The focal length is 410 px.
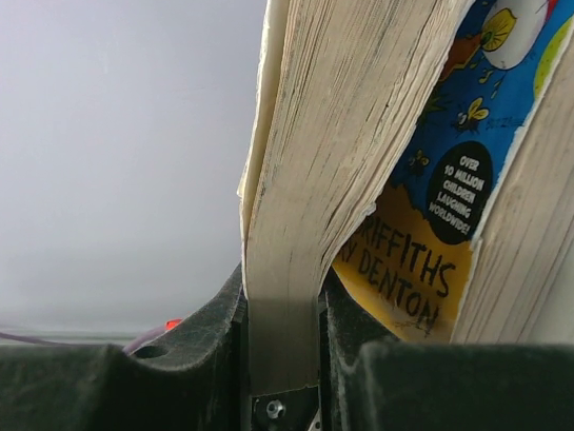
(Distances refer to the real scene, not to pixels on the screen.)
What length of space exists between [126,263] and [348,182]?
650 mm

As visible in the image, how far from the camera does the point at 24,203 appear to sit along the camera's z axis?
59.7 cm

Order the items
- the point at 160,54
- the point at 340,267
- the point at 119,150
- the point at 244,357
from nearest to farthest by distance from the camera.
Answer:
1. the point at 244,357
2. the point at 340,267
3. the point at 160,54
4. the point at 119,150

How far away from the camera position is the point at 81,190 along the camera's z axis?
0.602m

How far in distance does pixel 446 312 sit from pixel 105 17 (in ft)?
1.705

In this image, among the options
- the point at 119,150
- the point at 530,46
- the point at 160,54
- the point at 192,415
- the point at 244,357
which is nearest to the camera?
the point at 192,415

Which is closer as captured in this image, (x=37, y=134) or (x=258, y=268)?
(x=258, y=268)

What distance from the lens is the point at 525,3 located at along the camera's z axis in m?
0.110

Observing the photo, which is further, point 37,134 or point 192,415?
point 37,134

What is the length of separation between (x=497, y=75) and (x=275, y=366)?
0.340ft

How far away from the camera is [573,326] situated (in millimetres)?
108

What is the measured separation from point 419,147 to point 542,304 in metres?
0.065

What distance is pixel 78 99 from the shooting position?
1.756 feet

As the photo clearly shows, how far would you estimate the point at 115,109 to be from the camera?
0.549 m

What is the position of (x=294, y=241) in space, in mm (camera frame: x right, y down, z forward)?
(2, 7, 106)

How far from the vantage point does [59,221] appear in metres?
0.622

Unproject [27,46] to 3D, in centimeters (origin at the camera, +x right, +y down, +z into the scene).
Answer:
(-30.3, -19.8, 49.5)

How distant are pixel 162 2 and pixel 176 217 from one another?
0.306 meters

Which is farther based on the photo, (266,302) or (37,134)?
(37,134)

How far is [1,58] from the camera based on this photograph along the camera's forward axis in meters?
0.499

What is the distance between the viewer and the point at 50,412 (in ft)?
0.103

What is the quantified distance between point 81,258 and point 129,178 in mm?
164

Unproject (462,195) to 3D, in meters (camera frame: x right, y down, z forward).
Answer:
(0.053, -0.006, 0.122)
